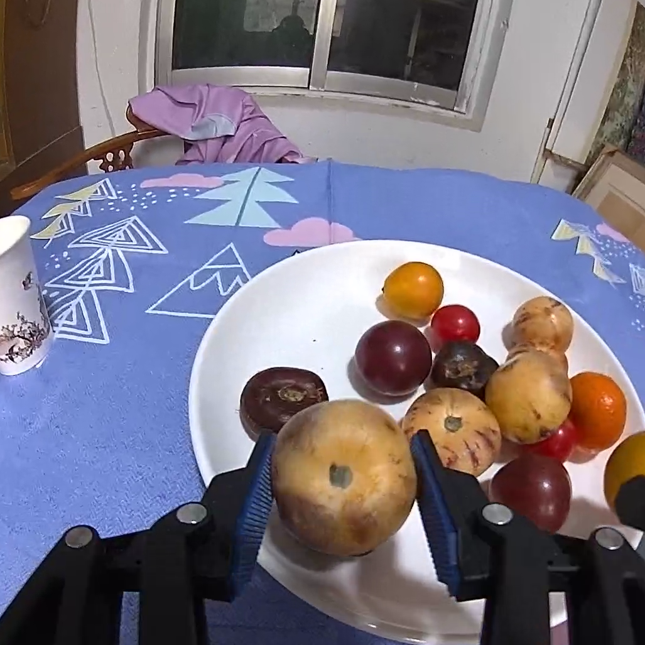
1. If the two objects were actually the same size, which would look bigger in the image, the red tomato-like fruit at <455, 321> or the tan round fruit at <343, 471>?
the tan round fruit
2. If the wrist camera were rolled a half turn about its viewing axis before the shot, which side of the tan round fruit at <343, 471> would the red tomato-like fruit at <455, 321> appear on, right or left?
left
3. If a bug swapped left and right in a detector, which object would it wrongly call the right one, the red tomato-like fruit at <455, 321> or the tan round fruit at <343, 471>?
the tan round fruit
